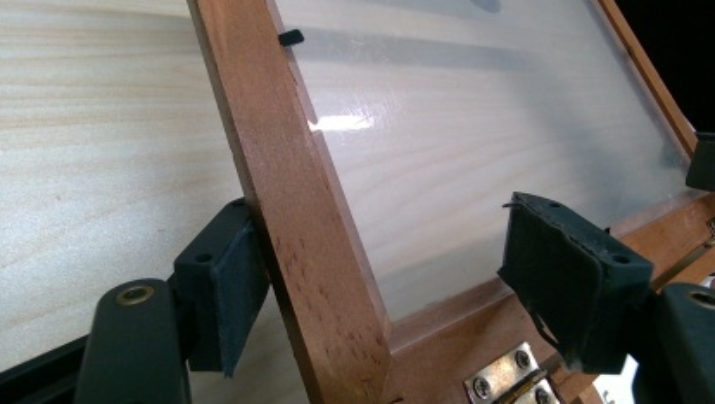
Operator: Determine whether pixel (x=468, y=256) is positioned farther from the camera than pixel (x=558, y=199). Answer yes or no.
Robot: No.
Operator: distance from camera to pixel (x=531, y=173) in centimeters?
Robot: Approximately 22.4 cm.
Operator: Distance from camera: which is greater, pixel (x=413, y=377) or pixel (x=525, y=182)?
Robot: Pixel (x=525, y=182).
Operator: Quick check: how far is the brass hinges @ (x=510, y=382) from pixel (x=531, y=173) in centimeters?
Robot: Approximately 17.3 cm.
Operator: How far apart are pixel (x=413, y=377) and pixel (x=525, y=182) in real space, point to point in centimeters?
Robot: Approximately 17.7 cm.
Operator: Is the brass hinges @ (x=510, y=382) more distant from the camera than 4 cm? Answer yes or no.
Robot: Yes.
Operator: Does pixel (x=377, y=83) lie farther from the camera than pixel (x=292, y=270)? Answer yes or no.
Robot: Yes.
Operator: how far is pixel (x=558, y=199) from pixel (x=377, y=83) in real life
Use centimeters.
Robot: Approximately 12.8 cm.
